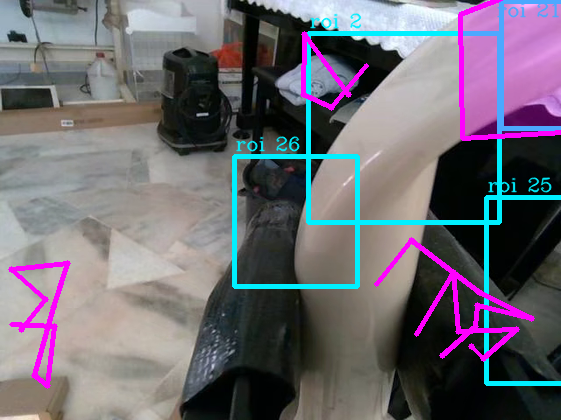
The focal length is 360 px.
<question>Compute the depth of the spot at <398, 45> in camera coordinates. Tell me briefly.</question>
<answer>The camera is 35.0 inches from the spot at <398, 45>.</answer>
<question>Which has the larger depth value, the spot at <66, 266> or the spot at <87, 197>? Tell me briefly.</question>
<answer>The spot at <87, 197> is farther.</answer>
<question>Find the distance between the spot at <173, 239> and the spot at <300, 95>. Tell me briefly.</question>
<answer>Looks like 23.8 inches.</answer>
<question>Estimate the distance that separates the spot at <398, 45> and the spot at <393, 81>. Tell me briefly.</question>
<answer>About 37.3 inches.</answer>
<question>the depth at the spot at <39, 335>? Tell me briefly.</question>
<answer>Close to 33.0 inches.</answer>
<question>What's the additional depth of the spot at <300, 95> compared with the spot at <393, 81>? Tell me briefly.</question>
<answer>The spot at <300, 95> is 39.8 inches farther back.</answer>
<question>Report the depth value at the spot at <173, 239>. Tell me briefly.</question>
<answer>It's roughly 45.0 inches from the lens.</answer>
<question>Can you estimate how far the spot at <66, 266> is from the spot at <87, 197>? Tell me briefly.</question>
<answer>My estimate is 13.1 inches.</answer>
